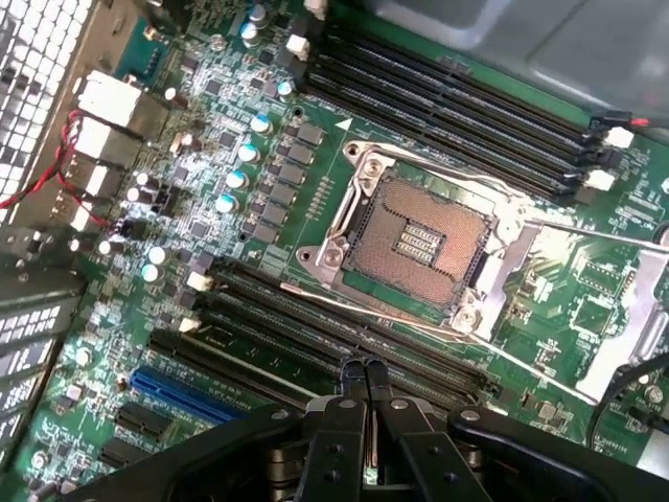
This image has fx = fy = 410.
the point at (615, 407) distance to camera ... 20 centimetres
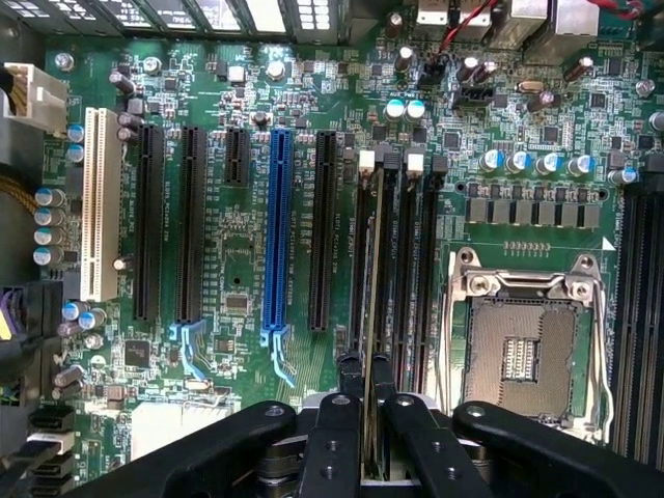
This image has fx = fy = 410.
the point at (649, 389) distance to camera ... 19 centimetres
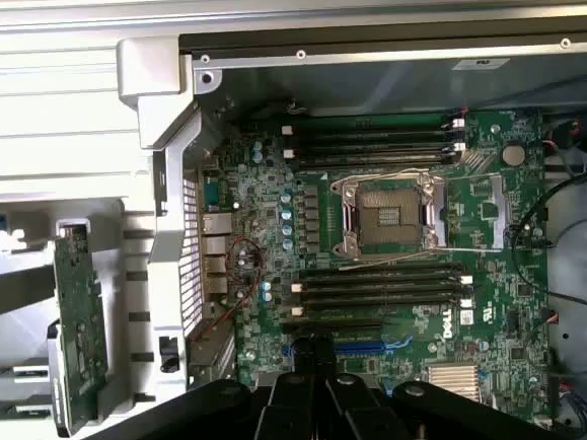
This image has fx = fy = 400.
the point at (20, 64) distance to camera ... 37 centimetres
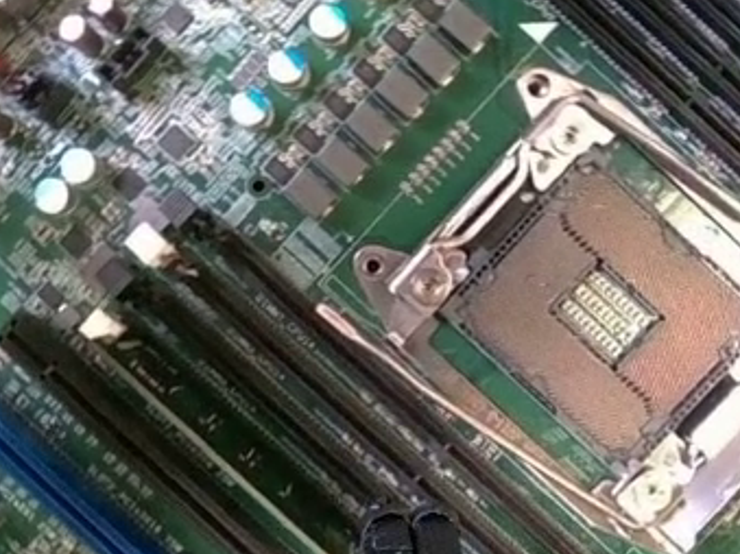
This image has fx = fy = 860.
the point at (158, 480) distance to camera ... 19 centimetres
